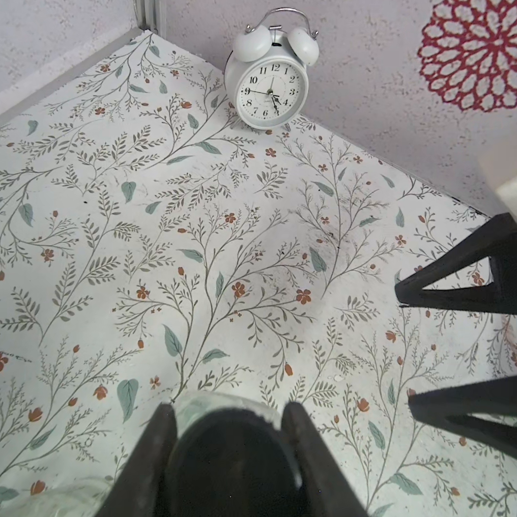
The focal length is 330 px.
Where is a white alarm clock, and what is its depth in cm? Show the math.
Pixel: (272, 56)
Edge pixels: (229, 55), (307, 78)
Size in pixels = sqrt((307 - 229)**2 + (78 - 55)**2) = 81 px
True size ~ 10.4 cm
Distance = focal length * true size / size in pixels = 330 * 10.4 / 81 = 42.4 cm
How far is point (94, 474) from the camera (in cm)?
27.1
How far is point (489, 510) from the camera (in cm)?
29.6
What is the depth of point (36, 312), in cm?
32.6
